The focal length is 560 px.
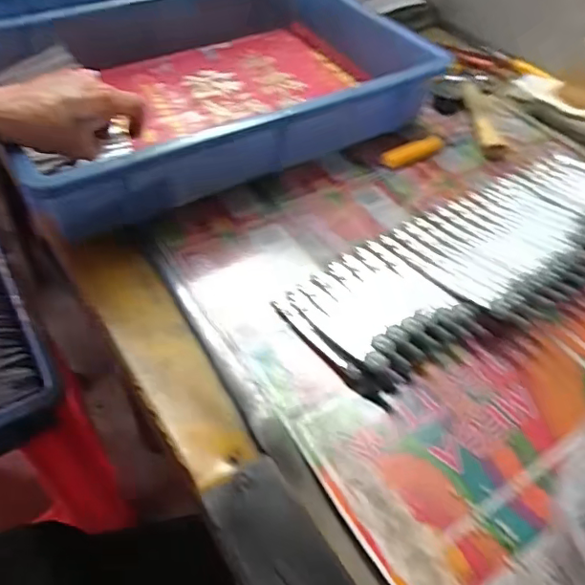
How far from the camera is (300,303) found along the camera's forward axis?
0.435 m

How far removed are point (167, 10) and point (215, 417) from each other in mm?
520

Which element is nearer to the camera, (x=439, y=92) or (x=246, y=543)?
(x=246, y=543)

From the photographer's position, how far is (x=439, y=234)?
1.626 feet

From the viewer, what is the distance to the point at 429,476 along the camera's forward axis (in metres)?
0.364

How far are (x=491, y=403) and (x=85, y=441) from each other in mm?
465

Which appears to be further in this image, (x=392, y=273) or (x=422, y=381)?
(x=392, y=273)

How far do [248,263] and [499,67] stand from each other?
0.439 meters

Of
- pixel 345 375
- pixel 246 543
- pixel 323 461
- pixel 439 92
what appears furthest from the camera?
pixel 439 92

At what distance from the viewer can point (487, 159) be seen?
591 millimetres

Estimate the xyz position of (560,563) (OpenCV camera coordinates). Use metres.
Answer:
(0.154, 0.156, 0.335)

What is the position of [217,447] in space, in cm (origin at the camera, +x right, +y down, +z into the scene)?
(-4.8, 9.8, 36.0)

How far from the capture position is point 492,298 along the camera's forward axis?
1.410 ft

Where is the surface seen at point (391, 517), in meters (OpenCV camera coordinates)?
(0.059, 0.133, 0.342)

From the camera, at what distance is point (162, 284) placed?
44.7 cm

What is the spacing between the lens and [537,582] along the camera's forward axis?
0.327 meters

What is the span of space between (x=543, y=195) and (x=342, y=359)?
28.0cm

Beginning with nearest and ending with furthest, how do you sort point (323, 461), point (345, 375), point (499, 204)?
point (323, 461) → point (345, 375) → point (499, 204)

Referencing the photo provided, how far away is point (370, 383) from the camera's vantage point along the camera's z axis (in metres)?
0.398

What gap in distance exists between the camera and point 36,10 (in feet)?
1.994

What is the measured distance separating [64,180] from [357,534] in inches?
12.06

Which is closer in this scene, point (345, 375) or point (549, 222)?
point (345, 375)

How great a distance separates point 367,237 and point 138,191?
201mm
